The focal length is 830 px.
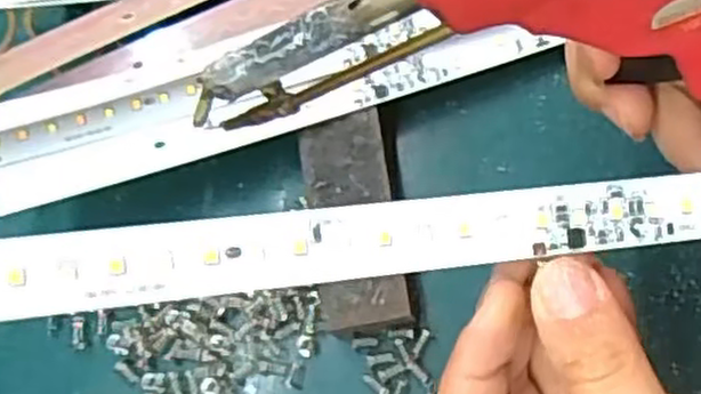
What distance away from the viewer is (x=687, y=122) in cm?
22.7

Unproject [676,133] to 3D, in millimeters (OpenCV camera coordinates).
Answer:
(94, -19, 230)

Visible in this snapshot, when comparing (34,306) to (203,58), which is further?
(203,58)

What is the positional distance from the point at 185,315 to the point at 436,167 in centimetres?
11.2

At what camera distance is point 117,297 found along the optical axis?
0.631 feet

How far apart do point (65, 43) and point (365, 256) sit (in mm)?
193

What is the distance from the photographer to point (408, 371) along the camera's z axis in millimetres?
306

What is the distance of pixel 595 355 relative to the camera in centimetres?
18.8

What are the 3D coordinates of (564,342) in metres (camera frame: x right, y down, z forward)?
(0.052, 0.035, 0.195)

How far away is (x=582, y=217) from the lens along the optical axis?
20.6 cm

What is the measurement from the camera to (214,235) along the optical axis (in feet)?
0.646

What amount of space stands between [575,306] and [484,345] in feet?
0.081

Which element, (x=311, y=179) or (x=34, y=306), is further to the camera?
(x=311, y=179)

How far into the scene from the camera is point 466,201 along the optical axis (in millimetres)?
204

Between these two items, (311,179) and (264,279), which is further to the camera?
(311,179)

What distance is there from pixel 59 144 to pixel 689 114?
0.220 metres

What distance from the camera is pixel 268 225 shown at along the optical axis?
0.198m

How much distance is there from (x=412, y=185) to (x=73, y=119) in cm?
12.7

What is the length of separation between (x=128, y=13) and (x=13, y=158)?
0.072 m

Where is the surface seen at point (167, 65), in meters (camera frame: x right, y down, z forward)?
(-0.068, -0.049, 0.326)

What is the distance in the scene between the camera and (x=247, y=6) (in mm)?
338
